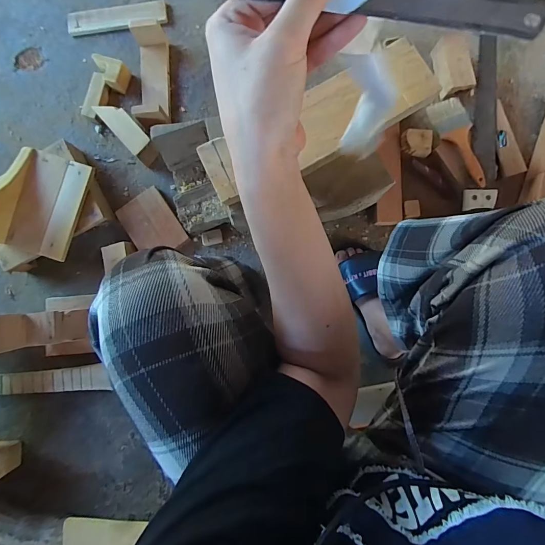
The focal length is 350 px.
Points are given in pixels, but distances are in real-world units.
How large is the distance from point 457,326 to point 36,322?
73.1cm

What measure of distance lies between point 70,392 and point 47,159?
49.4cm

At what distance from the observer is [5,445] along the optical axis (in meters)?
0.716

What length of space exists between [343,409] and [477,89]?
0.733 metres

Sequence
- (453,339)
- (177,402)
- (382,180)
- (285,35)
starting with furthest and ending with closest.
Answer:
(382,180) → (453,339) → (177,402) → (285,35)

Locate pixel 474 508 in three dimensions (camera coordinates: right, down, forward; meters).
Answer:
(0.142, 0.166, 0.258)

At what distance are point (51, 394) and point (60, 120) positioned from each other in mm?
626

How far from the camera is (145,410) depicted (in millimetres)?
275

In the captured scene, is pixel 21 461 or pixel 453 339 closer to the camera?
pixel 453 339

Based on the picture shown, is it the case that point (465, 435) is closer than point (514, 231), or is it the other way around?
point (514, 231)

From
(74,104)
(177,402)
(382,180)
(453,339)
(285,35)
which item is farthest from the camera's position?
(74,104)

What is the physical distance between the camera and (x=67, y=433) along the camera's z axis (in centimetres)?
76.4

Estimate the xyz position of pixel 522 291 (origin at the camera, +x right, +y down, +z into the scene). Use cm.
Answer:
(19.0, 1.4, 27.2)

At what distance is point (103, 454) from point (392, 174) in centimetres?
86.3

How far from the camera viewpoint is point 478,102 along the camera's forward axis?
2.368ft

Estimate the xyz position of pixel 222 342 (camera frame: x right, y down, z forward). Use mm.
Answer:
(-40, 56, 283)

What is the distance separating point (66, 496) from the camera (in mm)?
752

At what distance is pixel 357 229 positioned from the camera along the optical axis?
0.745 meters

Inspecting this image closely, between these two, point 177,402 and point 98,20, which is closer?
point 177,402

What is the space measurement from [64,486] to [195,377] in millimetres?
728

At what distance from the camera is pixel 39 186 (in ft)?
2.278

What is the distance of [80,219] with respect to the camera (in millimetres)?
701

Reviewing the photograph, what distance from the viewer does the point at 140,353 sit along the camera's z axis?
253 mm
